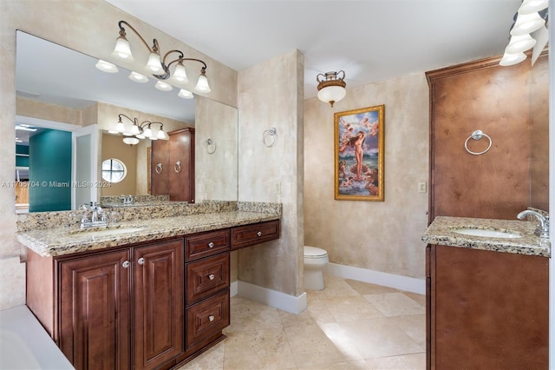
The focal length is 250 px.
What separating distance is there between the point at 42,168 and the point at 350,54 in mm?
2527

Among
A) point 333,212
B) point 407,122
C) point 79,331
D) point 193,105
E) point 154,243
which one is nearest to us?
point 79,331

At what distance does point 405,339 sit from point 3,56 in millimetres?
3090

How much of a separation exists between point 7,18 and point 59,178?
873 millimetres

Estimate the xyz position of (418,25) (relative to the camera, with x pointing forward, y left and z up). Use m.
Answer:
(1.94, -1.08, 1.22)

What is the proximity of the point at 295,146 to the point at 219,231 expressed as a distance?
3.32 ft

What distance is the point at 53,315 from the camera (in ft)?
3.60

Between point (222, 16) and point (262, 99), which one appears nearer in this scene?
point (222, 16)

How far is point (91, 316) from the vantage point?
1.20 meters

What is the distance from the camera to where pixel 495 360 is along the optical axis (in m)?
1.18

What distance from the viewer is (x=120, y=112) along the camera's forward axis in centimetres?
189

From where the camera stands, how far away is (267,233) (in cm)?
226

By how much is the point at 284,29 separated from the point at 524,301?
220cm

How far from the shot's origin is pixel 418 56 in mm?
2428

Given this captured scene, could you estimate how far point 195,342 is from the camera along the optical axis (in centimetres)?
167

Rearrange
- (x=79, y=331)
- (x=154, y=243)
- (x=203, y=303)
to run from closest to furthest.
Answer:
1. (x=79, y=331)
2. (x=154, y=243)
3. (x=203, y=303)

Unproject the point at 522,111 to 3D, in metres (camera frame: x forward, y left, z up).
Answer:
(1.85, -1.79, 0.54)

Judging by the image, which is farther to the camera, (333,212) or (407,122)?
(333,212)

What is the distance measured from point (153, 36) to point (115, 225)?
1.44 meters

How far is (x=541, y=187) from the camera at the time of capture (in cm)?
173

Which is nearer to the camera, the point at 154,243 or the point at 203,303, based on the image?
the point at 154,243

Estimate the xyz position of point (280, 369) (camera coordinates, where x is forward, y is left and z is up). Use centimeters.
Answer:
(161, -2, -117)

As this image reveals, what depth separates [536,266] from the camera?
1114 mm
